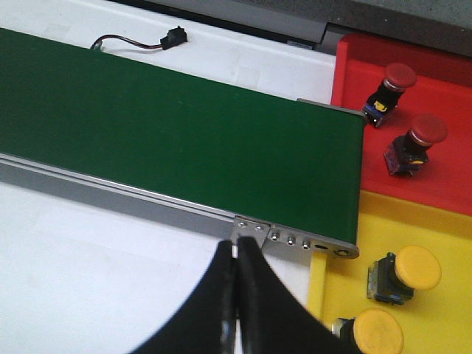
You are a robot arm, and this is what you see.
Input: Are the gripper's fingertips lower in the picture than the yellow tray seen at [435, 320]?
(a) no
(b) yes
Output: a
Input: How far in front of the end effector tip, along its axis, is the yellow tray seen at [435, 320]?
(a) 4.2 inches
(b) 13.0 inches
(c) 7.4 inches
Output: c
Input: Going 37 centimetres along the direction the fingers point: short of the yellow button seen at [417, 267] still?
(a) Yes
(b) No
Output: b
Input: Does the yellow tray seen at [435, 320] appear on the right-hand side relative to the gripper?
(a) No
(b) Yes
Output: b
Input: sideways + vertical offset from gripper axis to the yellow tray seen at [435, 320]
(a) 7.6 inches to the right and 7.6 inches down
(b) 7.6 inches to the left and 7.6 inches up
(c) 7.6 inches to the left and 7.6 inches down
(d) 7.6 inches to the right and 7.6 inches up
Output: a
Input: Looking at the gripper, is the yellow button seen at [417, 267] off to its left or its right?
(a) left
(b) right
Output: b
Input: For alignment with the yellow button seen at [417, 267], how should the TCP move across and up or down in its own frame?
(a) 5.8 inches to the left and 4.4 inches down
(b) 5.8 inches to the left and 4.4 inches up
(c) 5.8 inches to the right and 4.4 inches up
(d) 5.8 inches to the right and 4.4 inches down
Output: d
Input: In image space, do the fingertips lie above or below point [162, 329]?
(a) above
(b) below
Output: a
